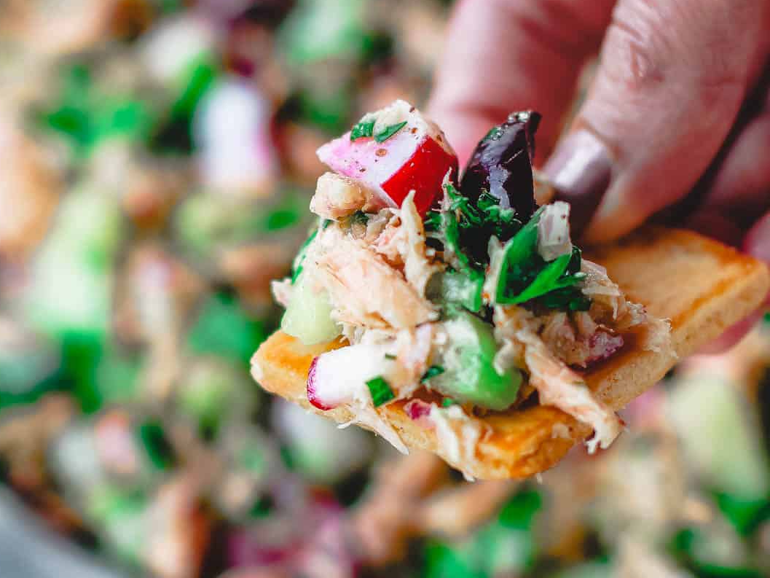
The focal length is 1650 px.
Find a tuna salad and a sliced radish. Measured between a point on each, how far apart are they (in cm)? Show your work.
Tuna salad: pixel (450, 281), depth ≈ 19.3 cm
Sliced radish: pixel (394, 157), depth ≈ 19.8 cm
Difference across the image ≈ 1.6 cm
Depth difference = 19.8 − 19.3 = 0.5 cm
Total distance = √(difference across the image² + depth difference²) = √(1.6² + 0.5²) = 1.7 cm
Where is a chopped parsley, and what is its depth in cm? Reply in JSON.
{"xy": [540, 275], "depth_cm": 19.0}
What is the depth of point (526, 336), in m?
0.19
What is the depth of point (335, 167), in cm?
20.2
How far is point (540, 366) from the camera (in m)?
0.19
